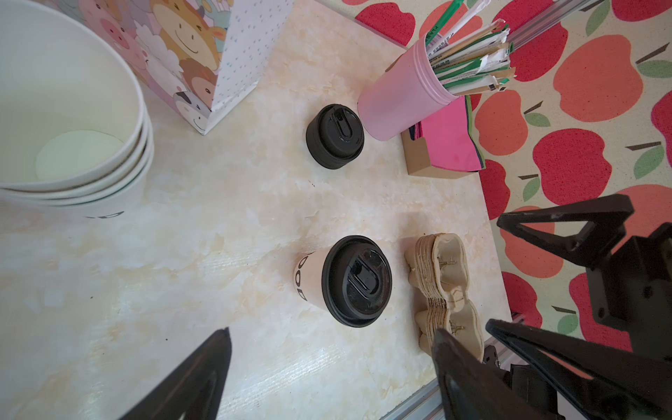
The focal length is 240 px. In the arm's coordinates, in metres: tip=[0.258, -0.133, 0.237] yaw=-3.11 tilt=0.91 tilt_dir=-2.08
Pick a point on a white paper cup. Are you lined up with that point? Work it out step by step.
White paper cup: pixel (68, 86)
Spot straight below the gripper: (225, 298)
Gap right in the picture ≈ -0.131 m
Gap up in the picture ≈ 0.136 m
Picture right, in the arm's axes = (cos(yaw), sin(yaw)) = (cos(-3.11), sin(-3.11)) = (-1.000, -0.032)
Picture up, in the arm's axes = (-sin(yaw), cos(yaw)) = (0.032, -1.000)
Move = gap right · picture right + gap up · picture up = -0.131 · (-1.000, -0.032) + 0.136 · (0.032, -1.000) = (0.135, -0.132) m
Target = tip + move = (0.258, -0.133) + (0.135, -0.132) = (0.393, -0.265) m
Length of the move = √(0.135² + (-0.132)²) = 0.189 m
Lined up (within 0.02 m)? 0.189 ≥ 0.02, so no
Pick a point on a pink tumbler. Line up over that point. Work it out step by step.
Pink tumbler: pixel (407, 93)
Spot straight below the gripper: (225, 298)
Gap right in the picture ≈ 0.224 m
Gap up in the picture ≈ 0.289 m
Picture right, in the arm's axes = (cos(yaw), sin(yaw)) = (cos(-3.11), sin(-3.11)) = (-1.000, -0.032)
Picture up, in the arm's axes = (-sin(yaw), cos(yaw)) = (0.032, -1.000)
Move = gap right · picture right + gap up · picture up = 0.224 · (-1.000, -0.032) + 0.289 · (0.032, -1.000) = (-0.215, -0.296) m
Target = tip + move = (0.258, -0.133) + (-0.215, -0.296) = (0.043, -0.429) m
Length of the move = √((-0.215)² + (-0.296)²) = 0.366 m
Lined up before moving (within 0.02 m)? 0.366 ≥ 0.02, so no
